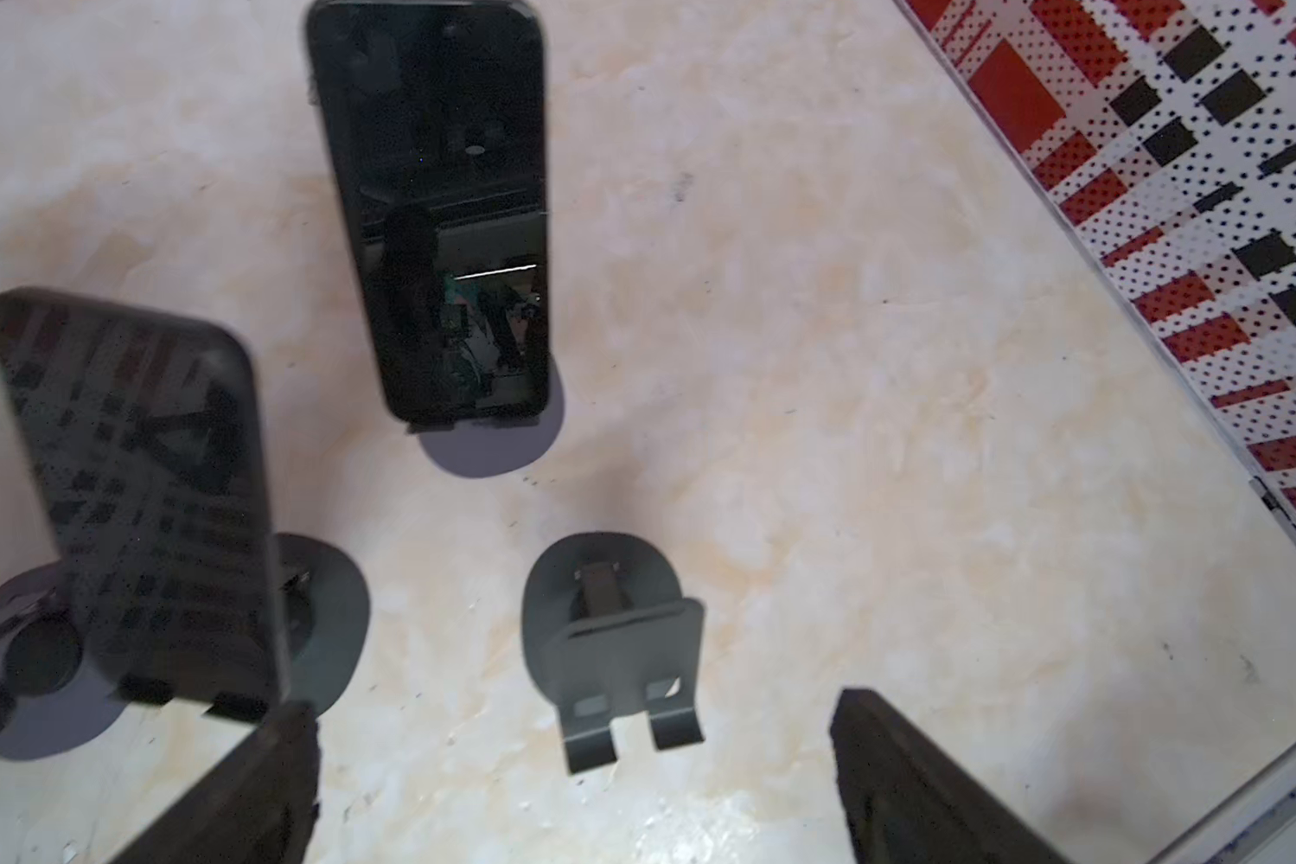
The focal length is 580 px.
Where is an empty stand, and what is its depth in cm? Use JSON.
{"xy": [614, 650], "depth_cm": 21.0}
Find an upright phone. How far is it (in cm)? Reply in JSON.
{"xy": [435, 209], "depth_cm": 20.2}
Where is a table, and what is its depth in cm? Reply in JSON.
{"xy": [772, 309], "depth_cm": 33.8}
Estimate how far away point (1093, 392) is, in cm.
33.3
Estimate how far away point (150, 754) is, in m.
0.27
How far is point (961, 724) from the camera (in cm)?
28.8
